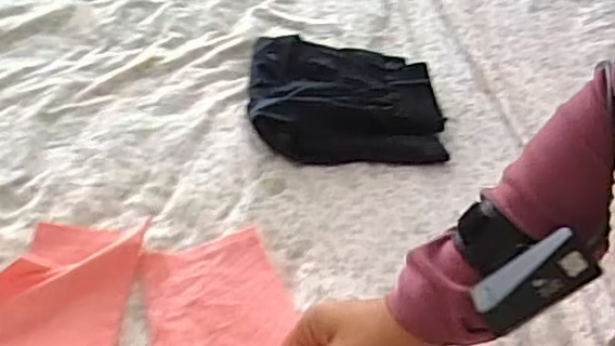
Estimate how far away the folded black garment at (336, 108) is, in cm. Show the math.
Edge pixels: (247, 109), (441, 111)
Actual size ≈ 24.7 cm
Size in pixels = √((441 − 247)² + (111 − 109)²) = 194 px
Focal length ≈ 650 px
Distance = focal length × actual size ÷ size in pixels = 650 × 24.7 ÷ 194 = 82.8 cm
